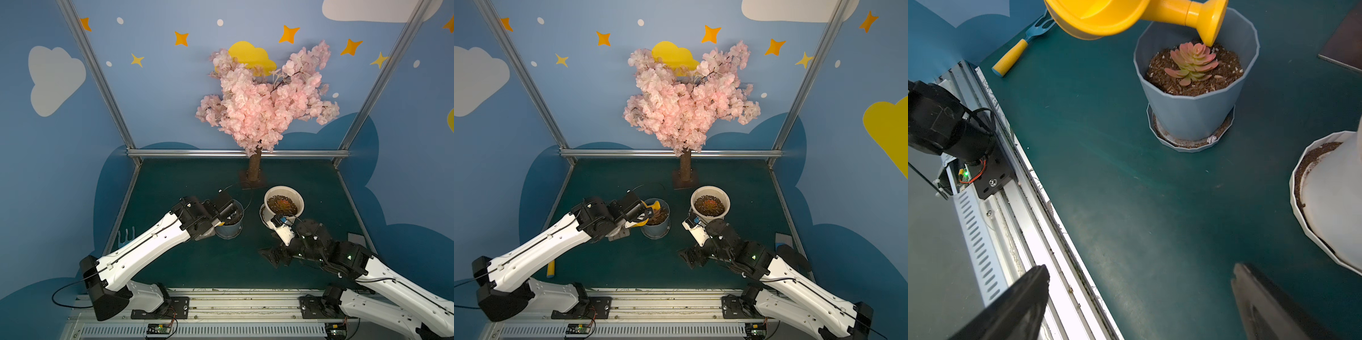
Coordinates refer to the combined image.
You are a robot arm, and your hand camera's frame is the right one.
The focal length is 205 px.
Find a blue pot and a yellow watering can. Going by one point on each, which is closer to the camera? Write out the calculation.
Blue pot: at (1193, 114), depth ≈ 23.8 cm
Yellow watering can: at (1097, 11), depth ≈ 16.8 cm
Comparison: 16.8 < 23.8
Closer to the camera: yellow watering can
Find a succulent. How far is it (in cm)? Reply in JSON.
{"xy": [1193, 60], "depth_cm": 26.2}
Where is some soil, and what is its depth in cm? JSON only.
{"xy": [1164, 75], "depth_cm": 27.7}
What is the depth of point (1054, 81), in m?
0.454
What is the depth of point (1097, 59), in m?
0.452
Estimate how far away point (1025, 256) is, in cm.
32.0
